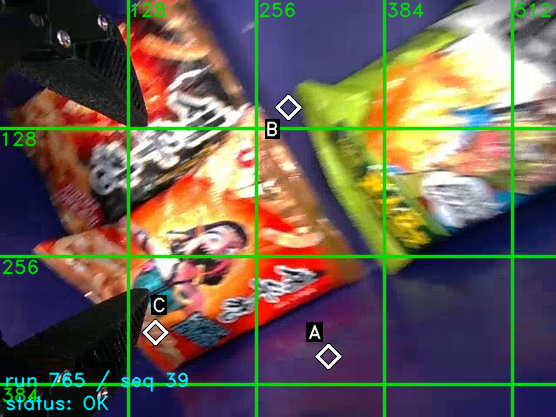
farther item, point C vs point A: Point C
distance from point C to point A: 0.161 metres
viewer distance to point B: 0.307 metres
